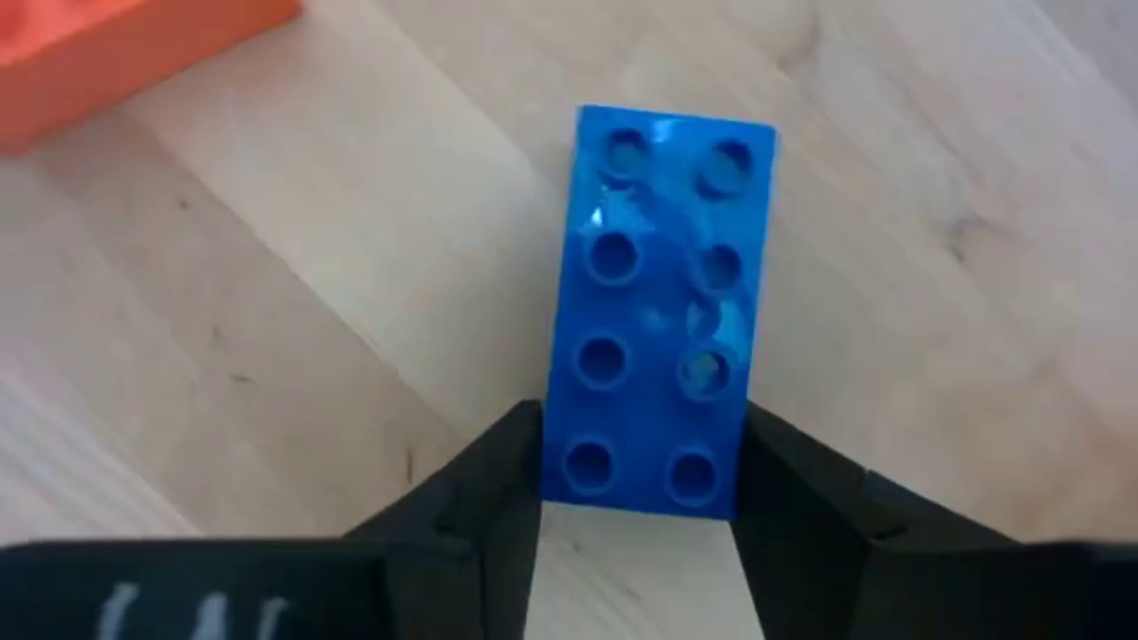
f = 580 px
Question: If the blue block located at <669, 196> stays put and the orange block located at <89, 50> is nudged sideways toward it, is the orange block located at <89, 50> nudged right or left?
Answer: right

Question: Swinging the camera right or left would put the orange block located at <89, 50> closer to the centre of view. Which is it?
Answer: left

